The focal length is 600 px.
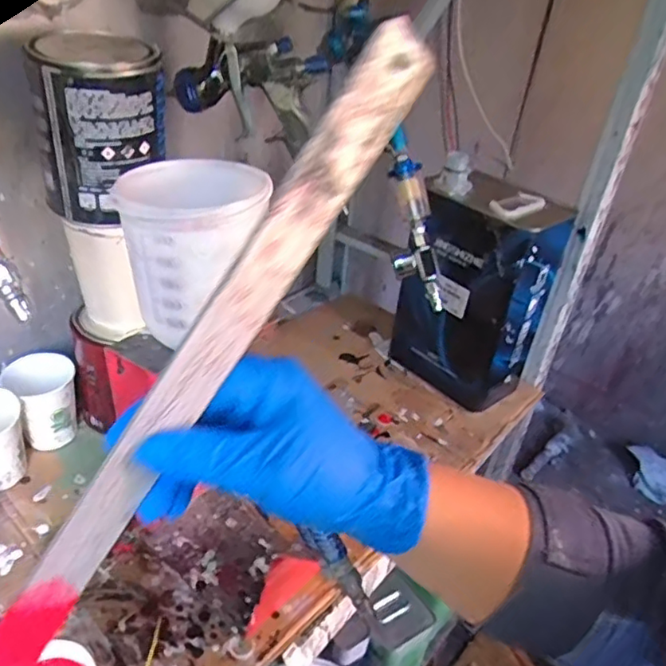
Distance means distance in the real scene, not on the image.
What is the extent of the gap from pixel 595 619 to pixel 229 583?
323 mm

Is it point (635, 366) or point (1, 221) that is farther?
point (635, 366)

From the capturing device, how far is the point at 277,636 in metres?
0.50

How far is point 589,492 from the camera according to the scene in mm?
1438

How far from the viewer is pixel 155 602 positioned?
511 mm

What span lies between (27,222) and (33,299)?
0.283ft

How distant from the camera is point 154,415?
0.841 ft

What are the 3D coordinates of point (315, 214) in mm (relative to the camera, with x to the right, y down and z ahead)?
(-7, -50, 254)

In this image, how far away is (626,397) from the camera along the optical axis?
1516 mm

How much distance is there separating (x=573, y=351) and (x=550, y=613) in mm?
1351

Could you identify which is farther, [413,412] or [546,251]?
[413,412]

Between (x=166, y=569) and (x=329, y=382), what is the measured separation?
1.121ft

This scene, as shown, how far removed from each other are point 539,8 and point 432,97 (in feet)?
1.82

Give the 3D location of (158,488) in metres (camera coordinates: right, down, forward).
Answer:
(-0.081, 0.072, 0.272)

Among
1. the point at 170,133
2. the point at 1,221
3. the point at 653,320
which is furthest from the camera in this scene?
the point at 653,320

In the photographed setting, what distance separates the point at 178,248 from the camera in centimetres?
36.2

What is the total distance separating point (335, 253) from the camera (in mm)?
1037

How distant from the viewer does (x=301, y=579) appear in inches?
21.62

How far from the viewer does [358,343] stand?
896mm

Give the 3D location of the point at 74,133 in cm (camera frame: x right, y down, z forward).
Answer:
(-20.4, -15.7, 46.9)

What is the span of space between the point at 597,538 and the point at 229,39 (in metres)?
0.52

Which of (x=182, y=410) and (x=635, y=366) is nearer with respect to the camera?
(x=182, y=410)

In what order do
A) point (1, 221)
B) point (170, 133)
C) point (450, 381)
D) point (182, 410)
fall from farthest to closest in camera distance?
point (450, 381), point (170, 133), point (1, 221), point (182, 410)
